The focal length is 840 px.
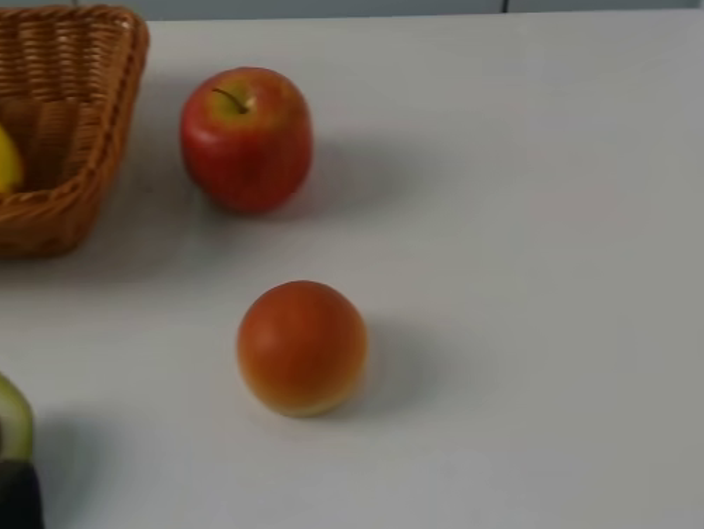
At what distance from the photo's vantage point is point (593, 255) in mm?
486

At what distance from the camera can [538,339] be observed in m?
0.449

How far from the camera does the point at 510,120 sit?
1.853ft

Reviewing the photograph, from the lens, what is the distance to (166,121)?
22.55 inches

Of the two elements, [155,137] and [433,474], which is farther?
[155,137]

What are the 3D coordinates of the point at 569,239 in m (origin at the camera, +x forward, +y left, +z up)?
(0.495, -0.127, 0.014)

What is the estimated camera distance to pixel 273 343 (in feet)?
1.296

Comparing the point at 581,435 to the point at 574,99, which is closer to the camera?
the point at 581,435

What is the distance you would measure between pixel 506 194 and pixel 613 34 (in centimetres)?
19.0

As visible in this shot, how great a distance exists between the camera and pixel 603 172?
1.742 feet

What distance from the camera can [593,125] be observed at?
56.0cm

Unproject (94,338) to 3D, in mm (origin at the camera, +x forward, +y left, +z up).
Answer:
(454, 138, -40)

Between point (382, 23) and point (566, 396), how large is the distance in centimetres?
34.2

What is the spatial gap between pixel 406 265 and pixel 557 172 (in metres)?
0.123

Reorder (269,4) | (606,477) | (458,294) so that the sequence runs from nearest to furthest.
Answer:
(606,477) < (458,294) < (269,4)

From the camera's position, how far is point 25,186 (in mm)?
517

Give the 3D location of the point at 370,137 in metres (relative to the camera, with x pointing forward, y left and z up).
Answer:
(0.557, -0.012, 0.084)

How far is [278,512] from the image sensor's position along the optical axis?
38.8cm

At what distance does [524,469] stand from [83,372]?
0.746ft

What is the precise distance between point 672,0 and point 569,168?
309 millimetres

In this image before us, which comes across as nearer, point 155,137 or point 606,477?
point 606,477

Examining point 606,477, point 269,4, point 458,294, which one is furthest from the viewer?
point 269,4

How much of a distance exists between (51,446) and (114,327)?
0.241ft
